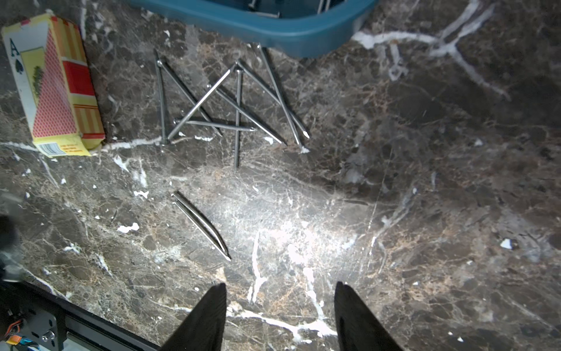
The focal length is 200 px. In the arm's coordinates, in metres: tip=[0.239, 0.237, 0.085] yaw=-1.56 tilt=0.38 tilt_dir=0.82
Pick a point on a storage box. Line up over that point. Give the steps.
Storage box: pixel (273, 27)
Spot straight below the gripper: (303, 226)
Gap right in the picture ≈ -0.004 m
Gap up in the picture ≈ 0.109 m
Picture right, in the arm's axes = (cos(yaw), sin(yaw)) = (cos(-1.56), sin(-1.56)) = (0.011, -1.000)
Picture up, in the arm's axes = (-sin(yaw), cos(yaw)) = (1.000, 0.011)
Move = gap right * picture right + gap up * picture up = -0.004 * (0.011, -1.000) + 0.109 * (1.000, 0.011) = (0.109, 0.005) m
Goal = tip + move = (0.239, 0.237) + (0.109, 0.005) = (0.348, 0.242) m
Length of the move = sqrt(0.109^2 + 0.005^2) = 0.109 m
Lined up before moving (within 0.02 m)? 0.109 >= 0.02, so no
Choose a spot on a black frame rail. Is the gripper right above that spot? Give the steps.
Black frame rail: pixel (76, 316)
Spot straight below the gripper: (303, 226)
Gap right in the picture ≈ -0.307 m
Gap up in the picture ≈ -0.156 m
Picture right, in the arm's axes = (cos(yaw), sin(yaw)) = (cos(-1.56), sin(-1.56)) = (0.011, -1.000)
Picture up, in the arm's axes = (-sin(yaw), cos(yaw)) = (1.000, 0.011)
Move = gap right * picture right + gap up * picture up = -0.307 * (0.011, -1.000) + (-0.156) * (1.000, 0.011) = (-0.159, 0.305) m
Goal = tip + move = (0.239, 0.237) + (-0.159, 0.305) = (0.080, 0.542) m
Length of the move = sqrt((-0.159)^2 + 0.305^2) = 0.344 m
Lined up (within 0.02 m)? 0.344 >= 0.02, so no
